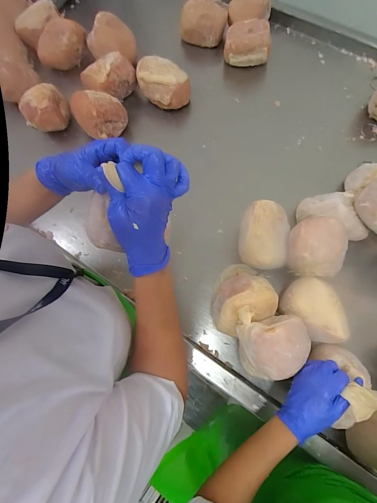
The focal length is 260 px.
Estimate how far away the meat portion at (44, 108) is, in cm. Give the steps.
Opposite edges: (18, 106), (69, 106)
Actual span ~ 14.3 cm
Apparent span = 69 - 18 = 51 px
Depth = focal length * actual span / apparent span = 260 * 14.3 / 51 = 72.9 cm
